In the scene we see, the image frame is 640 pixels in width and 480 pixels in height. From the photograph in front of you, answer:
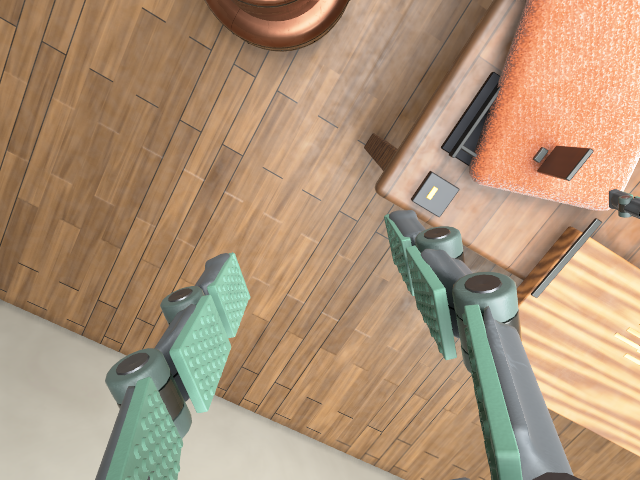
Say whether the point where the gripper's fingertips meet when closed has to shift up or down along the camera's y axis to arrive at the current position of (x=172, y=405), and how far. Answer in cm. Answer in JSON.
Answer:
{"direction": "down", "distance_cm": 3.2}

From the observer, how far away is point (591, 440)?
214.8 centimetres

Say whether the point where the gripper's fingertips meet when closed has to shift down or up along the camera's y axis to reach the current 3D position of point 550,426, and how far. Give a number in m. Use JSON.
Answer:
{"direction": "down", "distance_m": 0.019}

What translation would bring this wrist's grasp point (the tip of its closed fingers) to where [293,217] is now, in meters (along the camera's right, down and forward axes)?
(-0.109, -0.109, 1.543)

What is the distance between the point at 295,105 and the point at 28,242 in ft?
4.176

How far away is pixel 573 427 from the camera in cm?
211.6

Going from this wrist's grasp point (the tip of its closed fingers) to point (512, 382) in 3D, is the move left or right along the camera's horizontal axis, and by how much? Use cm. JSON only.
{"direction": "right", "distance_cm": 3.8}

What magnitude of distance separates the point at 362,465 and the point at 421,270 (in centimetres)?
235.0

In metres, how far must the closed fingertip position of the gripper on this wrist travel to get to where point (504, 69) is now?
0.821

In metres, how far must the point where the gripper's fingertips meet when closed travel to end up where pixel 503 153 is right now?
0.789

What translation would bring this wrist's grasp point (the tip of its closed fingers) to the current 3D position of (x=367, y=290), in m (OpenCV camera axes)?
(0.215, 0.211, 1.664)

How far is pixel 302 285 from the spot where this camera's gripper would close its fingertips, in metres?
1.664

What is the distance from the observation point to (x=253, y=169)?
164.2cm

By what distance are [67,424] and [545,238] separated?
1.717m

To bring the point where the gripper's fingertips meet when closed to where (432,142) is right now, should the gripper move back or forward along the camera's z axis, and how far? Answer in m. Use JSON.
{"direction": "forward", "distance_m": 0.726}

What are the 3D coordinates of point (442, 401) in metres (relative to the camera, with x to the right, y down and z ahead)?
(0.614, 0.810, 2.050)

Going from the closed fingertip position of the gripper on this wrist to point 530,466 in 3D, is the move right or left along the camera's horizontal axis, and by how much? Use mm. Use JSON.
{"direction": "right", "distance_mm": 36}

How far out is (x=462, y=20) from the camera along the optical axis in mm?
1466

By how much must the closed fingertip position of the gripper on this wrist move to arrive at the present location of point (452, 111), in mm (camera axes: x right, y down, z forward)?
(285, -290, 704)

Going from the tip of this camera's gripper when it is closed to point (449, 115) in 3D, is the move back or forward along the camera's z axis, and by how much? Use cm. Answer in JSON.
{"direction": "forward", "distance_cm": 70.7}
